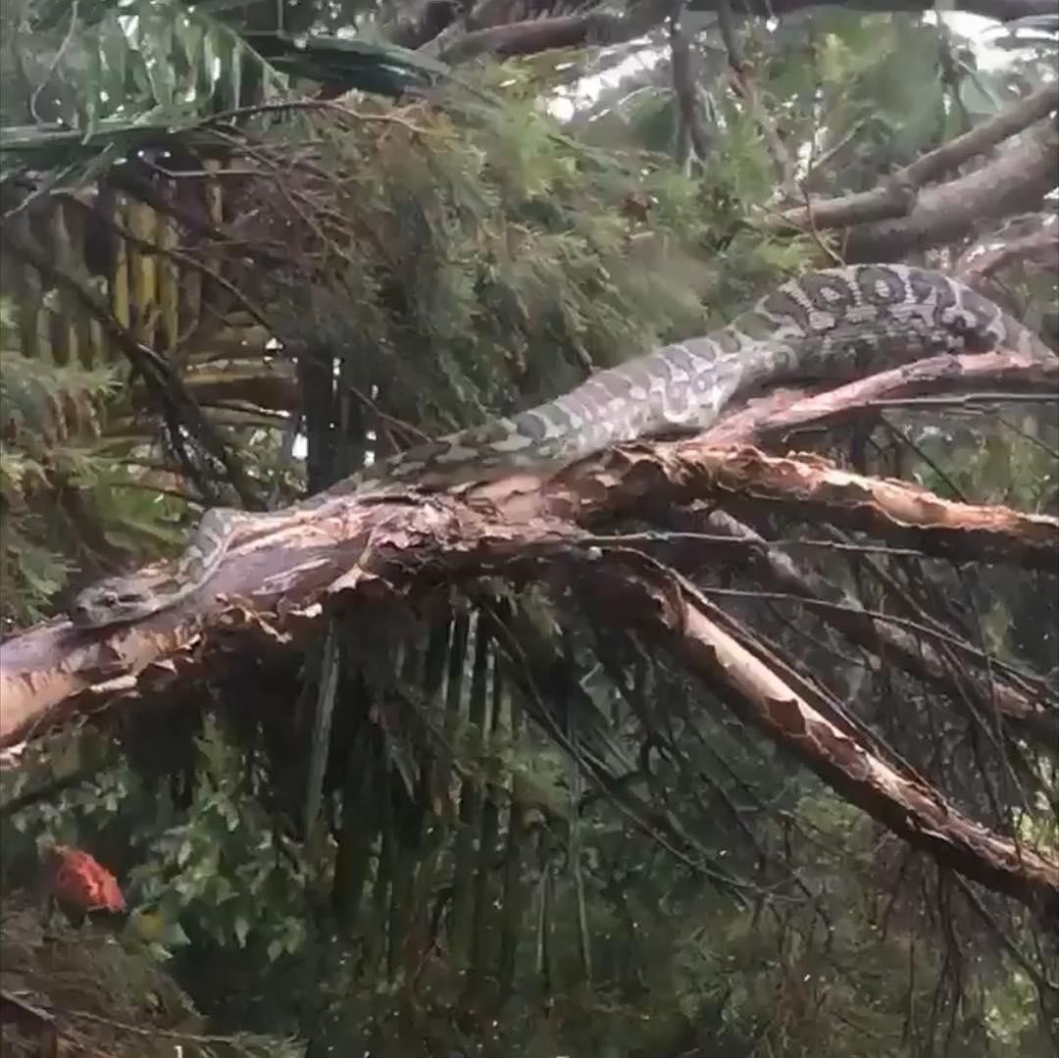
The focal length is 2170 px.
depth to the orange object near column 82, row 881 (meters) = 1.61
